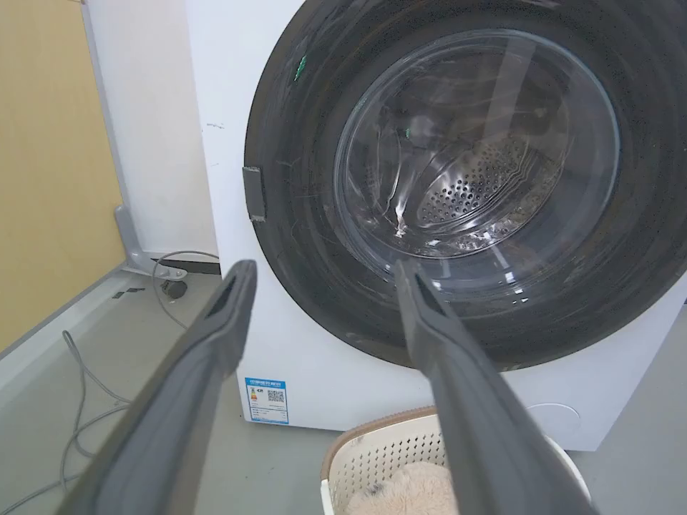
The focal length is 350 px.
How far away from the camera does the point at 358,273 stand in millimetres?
456

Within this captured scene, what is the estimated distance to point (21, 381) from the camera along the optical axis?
0.74m

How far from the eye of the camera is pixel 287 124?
354 millimetres

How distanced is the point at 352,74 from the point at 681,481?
0.83m

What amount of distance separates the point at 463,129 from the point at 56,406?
90.3 centimetres

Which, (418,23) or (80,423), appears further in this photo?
(80,423)

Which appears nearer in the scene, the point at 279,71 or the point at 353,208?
the point at 279,71

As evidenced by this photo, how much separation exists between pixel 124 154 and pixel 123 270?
1.157ft

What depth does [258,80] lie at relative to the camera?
0.36m

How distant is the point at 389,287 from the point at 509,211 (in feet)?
0.60

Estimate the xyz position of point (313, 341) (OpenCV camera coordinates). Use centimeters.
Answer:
(-4.6, 12.5, 52.5)

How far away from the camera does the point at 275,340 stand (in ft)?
1.74

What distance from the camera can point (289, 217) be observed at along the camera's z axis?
0.40 m

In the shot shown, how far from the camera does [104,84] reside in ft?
2.94

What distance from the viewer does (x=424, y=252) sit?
0.48 m

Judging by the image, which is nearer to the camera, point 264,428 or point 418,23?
point 418,23

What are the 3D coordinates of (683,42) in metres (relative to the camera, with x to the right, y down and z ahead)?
(0.289, -0.182, 0.281)

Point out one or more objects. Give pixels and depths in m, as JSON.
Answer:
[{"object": "perforated shiny steel drum", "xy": [472, 193], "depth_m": 0.446}]
